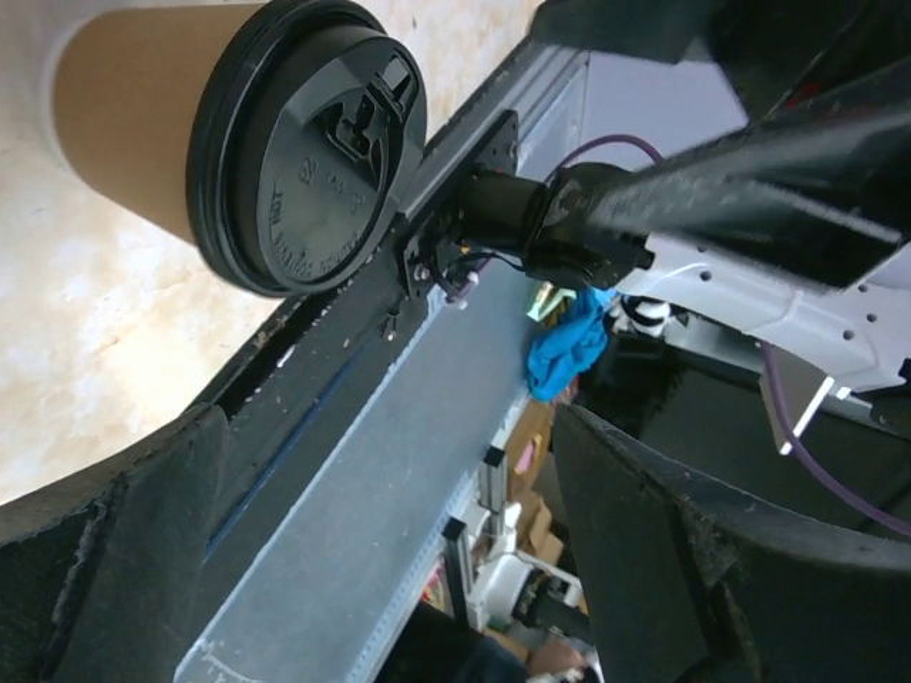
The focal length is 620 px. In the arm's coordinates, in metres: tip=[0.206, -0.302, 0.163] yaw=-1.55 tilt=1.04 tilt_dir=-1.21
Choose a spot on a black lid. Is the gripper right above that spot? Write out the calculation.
Black lid: pixel (312, 113)
Going straight down, the gripper lands at: (22, 272)
Gap right in the image ≈ 0.033 m
Gap up in the image ≈ 0.060 m
Image right, in the arm's axes = (cos(yaw), sin(yaw)) = (cos(-1.55), sin(-1.55)) = (0.021, -1.000)
Image up, in the arm's axes = (-sin(yaw), cos(yaw)) = (1.000, 0.021)
Move = gap right × image right + gap up × image up = 0.033 × (0.021, -1.000) + 0.060 × (1.000, 0.021) = (0.061, -0.032) m
New position = tip + move = (0.206, -0.302) + (0.061, -0.032) = (0.267, -0.334) m
Length of the move = √(0.061² + (-0.032)²) = 0.069 m
Lined up (within 0.02 m)? 0.069 ≥ 0.02, so no
